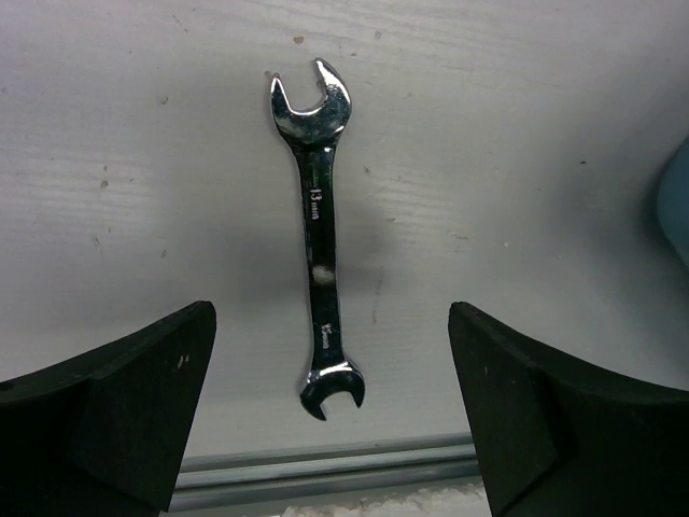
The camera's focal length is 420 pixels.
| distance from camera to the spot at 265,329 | 18.1 centimeters |
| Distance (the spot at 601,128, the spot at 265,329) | 16.8 centimeters |
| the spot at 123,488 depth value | 9.0 centimeters |
